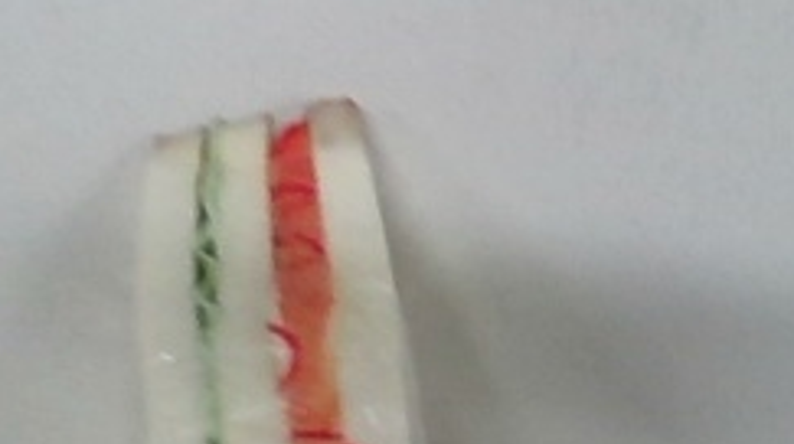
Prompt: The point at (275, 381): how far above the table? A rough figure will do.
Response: about 67mm

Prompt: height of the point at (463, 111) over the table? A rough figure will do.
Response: about 0mm

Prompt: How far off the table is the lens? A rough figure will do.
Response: about 285mm

